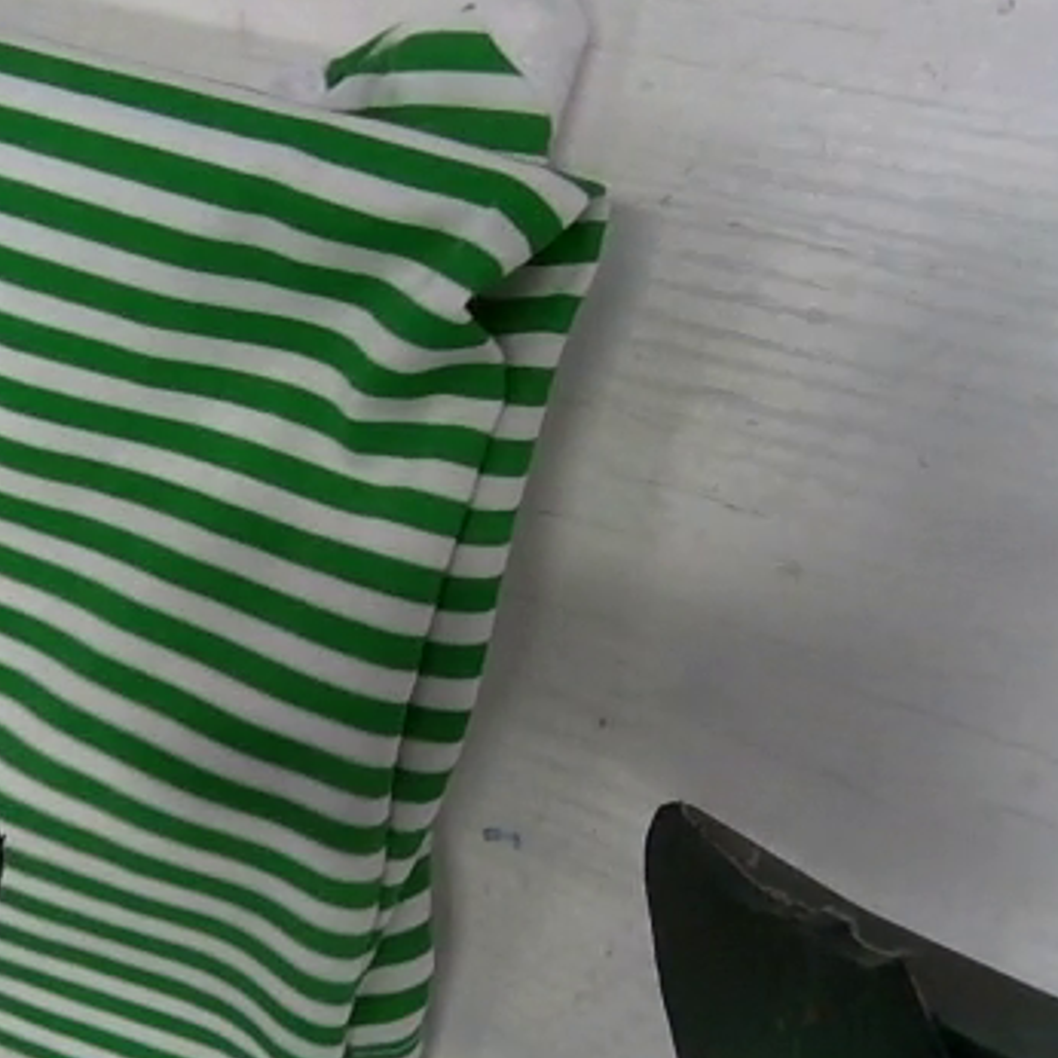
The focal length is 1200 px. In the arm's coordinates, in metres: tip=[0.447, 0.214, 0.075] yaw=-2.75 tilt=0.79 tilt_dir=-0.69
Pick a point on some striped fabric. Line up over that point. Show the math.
Striped fabric: pixel (38, 423)
Where the gripper would land: (429, 764)
Offset right in the picture ≈ -0.070 m
Offset up in the picture ≈ 0.051 m
Picture right, in the arm's axes = (cos(yaw), sin(yaw)) = (cos(-2.75), sin(-2.75)) = (-0.924, -0.382)
Picture up, in the arm's axes = (-sin(yaw), cos(yaw)) = (0.382, -0.924)
Move = offset right × picture right + offset up × picture up = -0.070 × (-0.924, -0.382) + 0.051 × (0.382, -0.924) = (0.084, -0.020) m
Target = tip + move = (0.447, 0.214) + (0.084, -0.020) = (0.531, 0.194) m
Distance to move = √(0.084² + (-0.020)²) = 0.086 m
Already lined up (within 0.02 m)? 0.086 ≥ 0.02, so no
